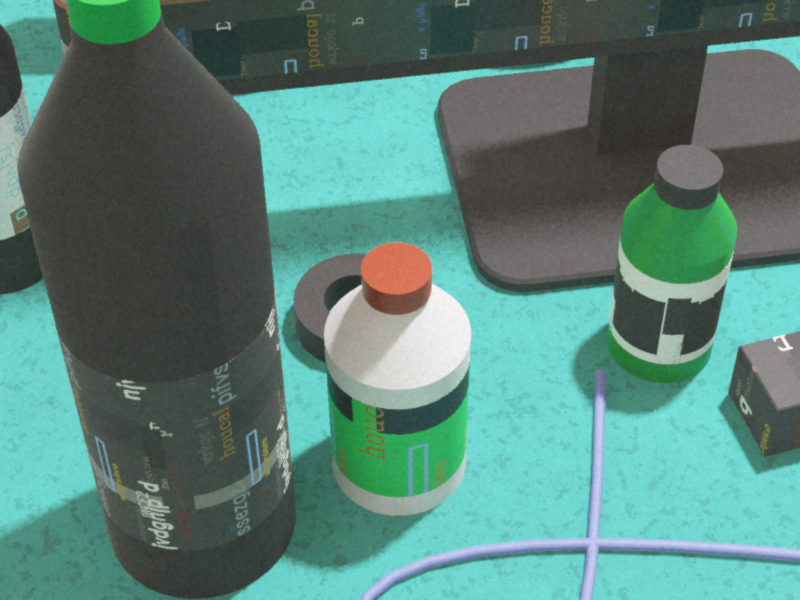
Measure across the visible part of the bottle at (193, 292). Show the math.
Real size ≈ 8.5 cm
Edges: (51, 307), (274, 285)
Size in pixels = √((274 − 51)² + (307 − 285)²) = 224 px
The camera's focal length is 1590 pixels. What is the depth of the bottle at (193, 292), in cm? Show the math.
Distance = focal length × real size / size in pixels = 1590 × 8.5 / 224 = 60.3 cm
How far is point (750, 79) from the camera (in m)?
0.94
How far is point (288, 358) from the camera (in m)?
0.82
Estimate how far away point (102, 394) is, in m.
0.62
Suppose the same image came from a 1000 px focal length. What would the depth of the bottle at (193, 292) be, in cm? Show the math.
Distance = focal length × real size / size in pixels = 1000 × 8.5 / 224 = 37.9 cm
